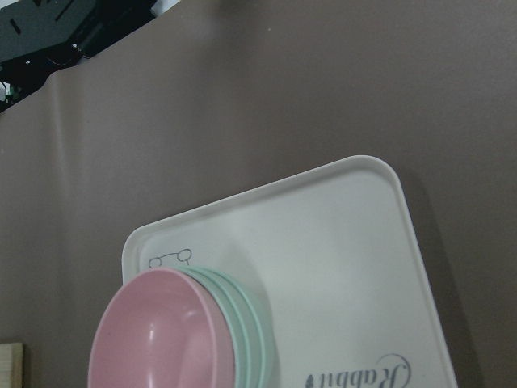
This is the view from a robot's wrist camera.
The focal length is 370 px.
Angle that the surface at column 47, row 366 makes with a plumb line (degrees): 90
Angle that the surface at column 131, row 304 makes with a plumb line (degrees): 26
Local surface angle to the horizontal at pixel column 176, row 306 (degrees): 52
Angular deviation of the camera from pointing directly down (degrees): 30
